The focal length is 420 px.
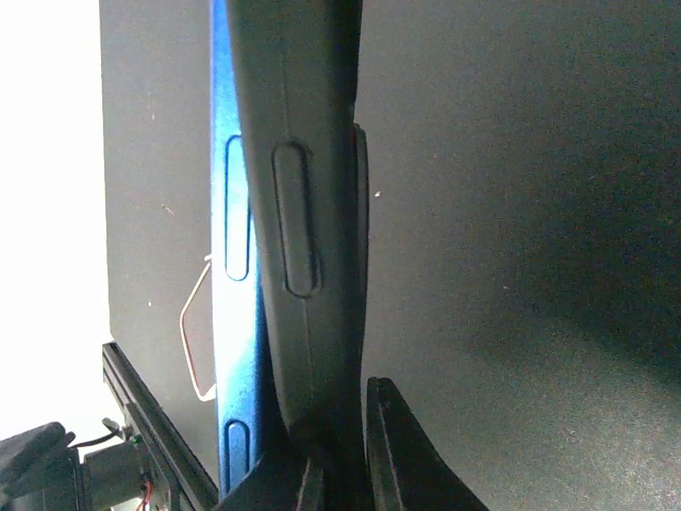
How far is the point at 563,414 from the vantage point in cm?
11.8

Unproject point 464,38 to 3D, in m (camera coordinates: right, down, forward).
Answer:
(0.042, -0.072, 0.136)

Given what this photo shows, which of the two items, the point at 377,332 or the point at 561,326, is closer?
the point at 561,326

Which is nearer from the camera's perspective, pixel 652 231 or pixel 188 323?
pixel 652 231

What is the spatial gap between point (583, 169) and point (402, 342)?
8.9 centimetres

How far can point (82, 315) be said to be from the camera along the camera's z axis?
70.1 centimetres

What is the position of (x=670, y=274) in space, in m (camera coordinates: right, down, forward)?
(0.079, 0.004, 0.097)

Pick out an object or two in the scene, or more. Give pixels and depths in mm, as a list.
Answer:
- black case wall [309,213]: 47 mm

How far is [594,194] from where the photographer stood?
10.9 cm

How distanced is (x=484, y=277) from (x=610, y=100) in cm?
6.0

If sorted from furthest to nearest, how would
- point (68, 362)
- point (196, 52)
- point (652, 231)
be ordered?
1. point (68, 362)
2. point (196, 52)
3. point (652, 231)

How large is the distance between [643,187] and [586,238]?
0.69 inches

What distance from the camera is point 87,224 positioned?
2.239ft

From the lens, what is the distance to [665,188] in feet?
0.318

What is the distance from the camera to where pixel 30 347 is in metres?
0.663

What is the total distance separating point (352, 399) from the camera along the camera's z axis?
58 mm

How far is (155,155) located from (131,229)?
0.141 meters

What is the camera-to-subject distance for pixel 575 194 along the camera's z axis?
4.42 inches
